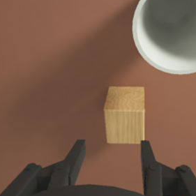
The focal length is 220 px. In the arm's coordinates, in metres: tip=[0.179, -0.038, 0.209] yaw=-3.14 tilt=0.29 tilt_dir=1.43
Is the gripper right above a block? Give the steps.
Block: at (125, 114)
Where the gripper would land: (126, 59)
Error right in the picture ≈ 0.002 m
Error up in the picture ≈ -0.043 m
Picture right, in the arm's axes = (cos(yaw), sin(yaw)) = (cos(-3.14), sin(-3.14)) = (-1.000, -0.002)
Picture up, in the arm's axes = (-sin(yaw), cos(yaw)) = (0.002, -1.000)
Move = error right × picture right + error up × picture up = 0.002 × (-1.000, -0.002) + (-0.043) × (0.002, -1.000) = (-0.002, 0.043) m
New position = tip + move = (0.179, -0.038) + (-0.002, 0.043) = (0.177, 0.005) m
Length of the move = √((-0.002)² + 0.043²) = 0.043 m
Lined up (within 0.02 m)? 0.043 ≥ 0.02, so no
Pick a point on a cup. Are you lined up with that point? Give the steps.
Cup: at (185, 22)
Where the gripper would land: (126, 59)
Error right in the picture ≈ 0.061 m
Error up in the picture ≈ 0.051 m
Picture right, in the arm's axes = (cos(yaw), sin(yaw)) = (cos(-3.14), sin(-3.14)) = (-1.000, -0.002)
Picture up, in the arm's axes = (-sin(yaw), cos(yaw)) = (0.002, -1.000)
Move = error right × picture right + error up × picture up = 0.061 × (-1.000, -0.002) + 0.051 × (0.002, -1.000) = (-0.061, -0.051) m
New position = tip + move = (0.179, -0.038) + (-0.061, -0.051) = (0.118, -0.089) m
Length of the move = √((-0.061)² + (-0.051)²) = 0.080 m
Lined up (within 0.02 m)? 0.080 ≥ 0.02, so no
